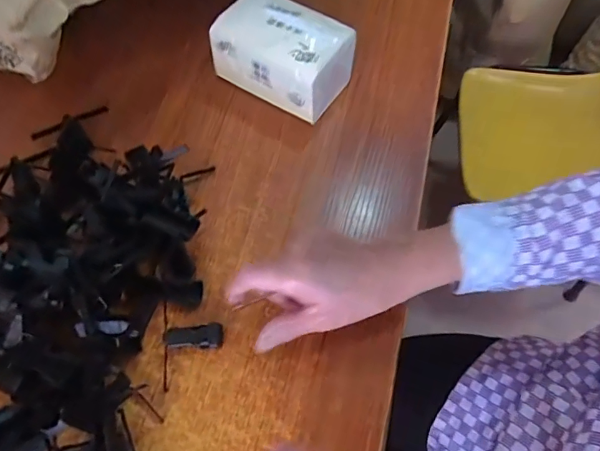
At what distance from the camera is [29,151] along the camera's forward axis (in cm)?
47.0

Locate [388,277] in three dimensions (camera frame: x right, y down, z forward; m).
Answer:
(0.068, 0.040, 0.349)

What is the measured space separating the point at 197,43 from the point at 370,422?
1.483 ft

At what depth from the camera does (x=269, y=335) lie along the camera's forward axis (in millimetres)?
346

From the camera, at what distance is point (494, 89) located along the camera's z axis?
0.939 metres

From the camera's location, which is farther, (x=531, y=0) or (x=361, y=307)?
(x=531, y=0)

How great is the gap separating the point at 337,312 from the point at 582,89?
2.602ft

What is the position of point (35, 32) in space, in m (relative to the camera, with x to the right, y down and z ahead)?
(-0.217, -0.158, 0.368)

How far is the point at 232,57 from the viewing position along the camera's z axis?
1.591ft

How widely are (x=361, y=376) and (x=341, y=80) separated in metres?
0.307

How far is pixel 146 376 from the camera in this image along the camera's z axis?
1.219 feet

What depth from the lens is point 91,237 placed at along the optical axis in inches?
14.85

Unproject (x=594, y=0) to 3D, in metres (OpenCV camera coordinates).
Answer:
(0.678, -0.517, 1.082)

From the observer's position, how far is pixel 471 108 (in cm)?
100.4

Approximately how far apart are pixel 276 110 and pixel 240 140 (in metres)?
0.062

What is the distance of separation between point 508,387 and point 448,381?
0.087m

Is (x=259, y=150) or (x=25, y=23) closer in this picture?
(x=25, y=23)

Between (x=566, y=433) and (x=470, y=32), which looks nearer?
(x=566, y=433)

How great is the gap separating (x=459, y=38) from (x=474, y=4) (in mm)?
76

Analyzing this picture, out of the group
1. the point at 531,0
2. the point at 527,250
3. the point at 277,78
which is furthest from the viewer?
the point at 531,0

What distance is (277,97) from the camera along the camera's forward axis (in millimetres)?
497

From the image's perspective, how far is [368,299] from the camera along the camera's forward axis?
34.8 centimetres

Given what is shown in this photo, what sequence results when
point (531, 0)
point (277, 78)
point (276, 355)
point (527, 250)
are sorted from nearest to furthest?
point (527, 250) < point (276, 355) < point (277, 78) < point (531, 0)
